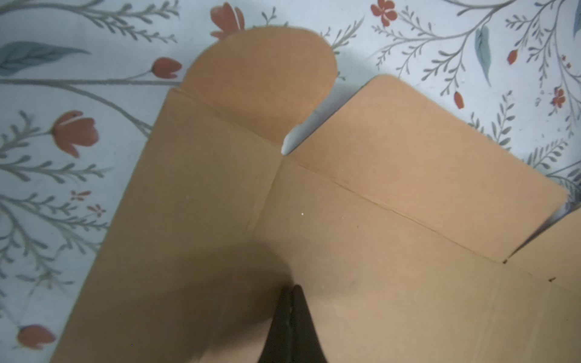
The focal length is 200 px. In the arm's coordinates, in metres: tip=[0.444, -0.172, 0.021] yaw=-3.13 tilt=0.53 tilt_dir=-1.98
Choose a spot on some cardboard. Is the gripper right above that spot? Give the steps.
Cardboard: at (388, 217)
Spot straight below the gripper: (289, 294)
Gap right in the image ≈ 0.053 m
Gap up in the image ≈ 0.032 m
Image right, in the arm's axes = (cos(yaw), sin(yaw)) = (cos(-3.13), sin(-3.13)) = (-1.000, -0.012)
Image up, in the arm's axes = (-sin(yaw), cos(yaw)) = (0.012, -1.000)
Move = gap right · image right + gap up · image up = 0.053 · (-1.000, -0.012) + 0.032 · (0.012, -1.000) = (-0.053, -0.033) m
Goal = tip + move = (0.444, -0.172) + (-0.053, -0.033) = (0.391, -0.205) m
Distance to move = √((-0.053)² + (-0.033)²) = 0.062 m
Lined up (within 0.02 m)? 0.062 ≥ 0.02, so no
